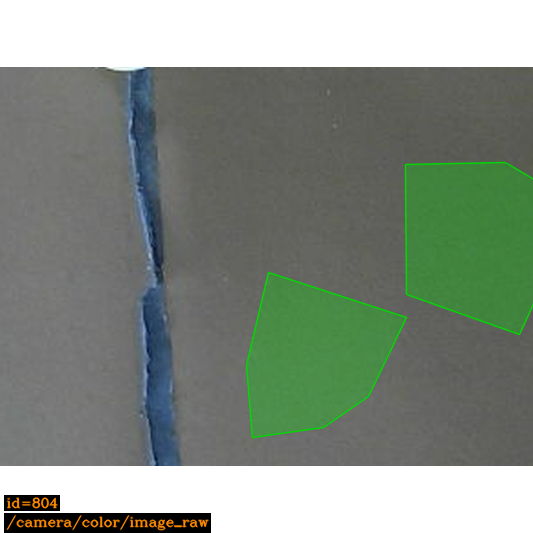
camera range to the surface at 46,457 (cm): 22.7
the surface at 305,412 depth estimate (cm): 23.3
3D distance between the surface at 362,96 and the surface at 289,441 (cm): 9.6
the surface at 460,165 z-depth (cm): 23.8
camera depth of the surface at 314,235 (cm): 23.4
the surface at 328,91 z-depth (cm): 23.6
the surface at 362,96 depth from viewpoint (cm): 23.6
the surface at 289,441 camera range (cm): 23.2
